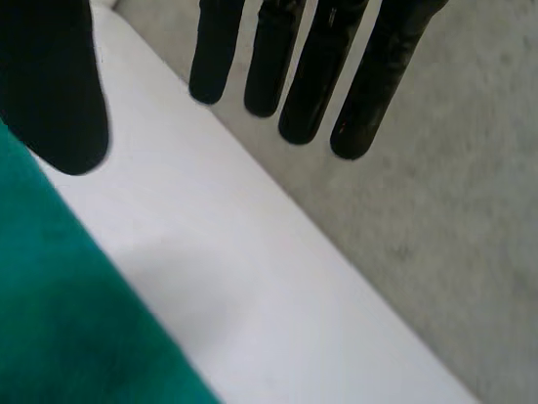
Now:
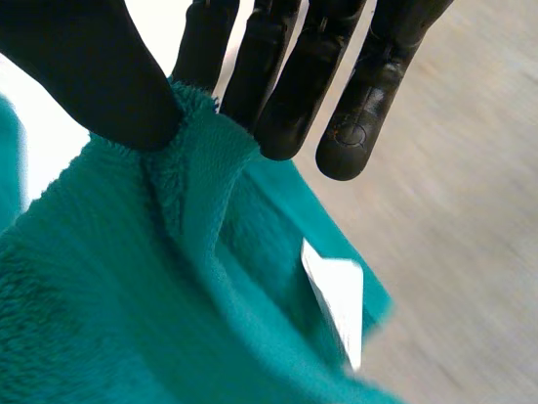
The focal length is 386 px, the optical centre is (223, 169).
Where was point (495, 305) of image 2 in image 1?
[444, 106]
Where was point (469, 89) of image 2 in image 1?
out of view
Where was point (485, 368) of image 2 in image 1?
[444, 158]
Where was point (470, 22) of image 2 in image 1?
out of view
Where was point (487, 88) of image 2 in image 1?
out of view
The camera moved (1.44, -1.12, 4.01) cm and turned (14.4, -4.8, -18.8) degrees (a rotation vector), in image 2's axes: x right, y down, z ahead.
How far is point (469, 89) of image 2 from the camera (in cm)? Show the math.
Same point in image 1: out of view, so can't triangulate
Estimated depth ≈ 57.5 cm
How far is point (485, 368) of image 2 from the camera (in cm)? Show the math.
Same point in image 1: (444, 158)
Lens distortion: small
Corrected for the turn = (444, 158) rotated by (-14.4, 4.8, 18.8) degrees = (476, 343)
Parallax in y = 343 − 368 = -25 px
Pixels from centre = 343 − 169 = 174 px
Depth = (focal length × move down − pixels from centre × move ahead) ÷ parallax = (386 × (-1.12) − 174 × 4.01) ÷ (-25) = (-432.32 − 697.74) ÷ (-25) = -1130.06 ÷ (-25) = 45.2 cm
